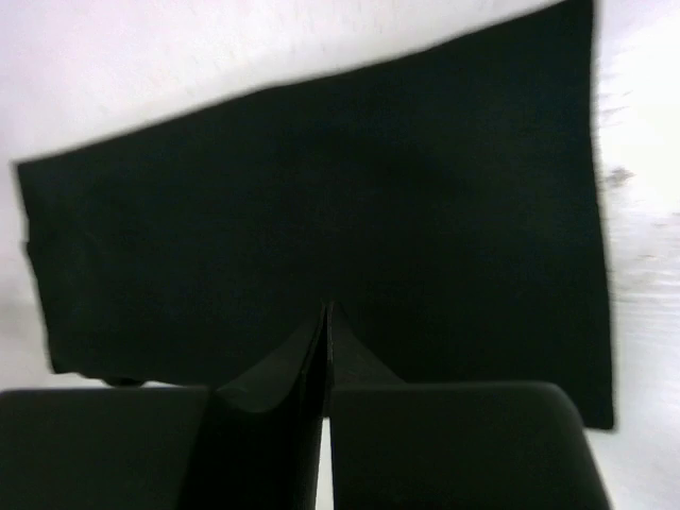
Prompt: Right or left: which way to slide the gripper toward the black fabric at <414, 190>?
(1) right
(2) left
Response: 1

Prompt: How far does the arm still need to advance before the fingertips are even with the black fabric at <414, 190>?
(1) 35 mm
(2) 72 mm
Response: 2

